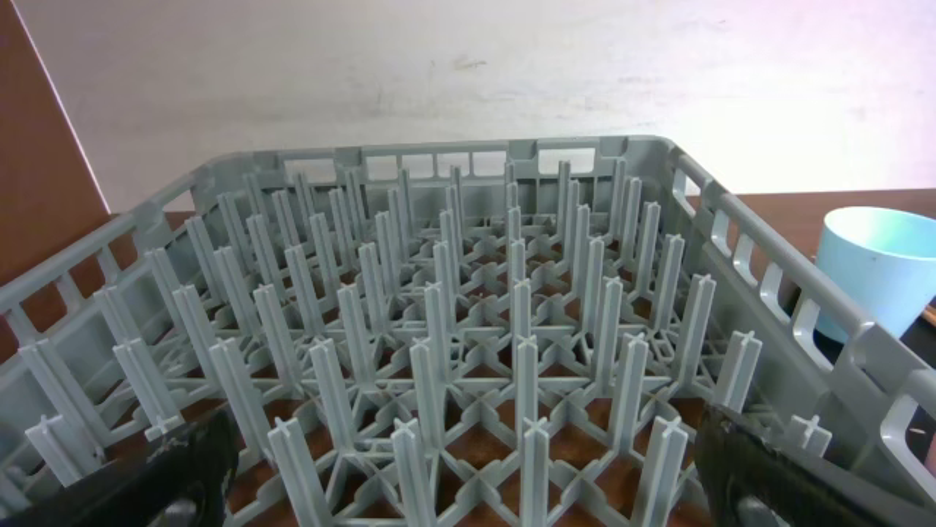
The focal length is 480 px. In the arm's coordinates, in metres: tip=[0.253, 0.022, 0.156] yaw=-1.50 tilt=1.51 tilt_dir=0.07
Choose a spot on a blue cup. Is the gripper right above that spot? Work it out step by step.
Blue cup: pixel (885, 264)
Spot straight below the gripper: below the picture
Error right in the picture ≈ 0.265 m
Error up in the picture ≈ 0.197 m
Picture right, in the arm's axes = (cos(yaw), sin(yaw)) = (cos(-1.50), sin(-1.50)) = (0.071, -0.997)
Picture up, in the arm's axes = (-sin(yaw), cos(yaw)) = (0.997, 0.071)
Move = error right × picture right + error up × picture up = 0.265 × (0.071, -0.997) + 0.197 × (0.997, 0.071) = (0.215, -0.250) m
Goal = tip + move = (0.253, 0.022) + (0.215, -0.250) = (0.468, -0.228) m
Distance to move = √(0.215² + (-0.250)²) = 0.330 m
Lined up (within 0.02 m)? 0.330 ≥ 0.02, so no
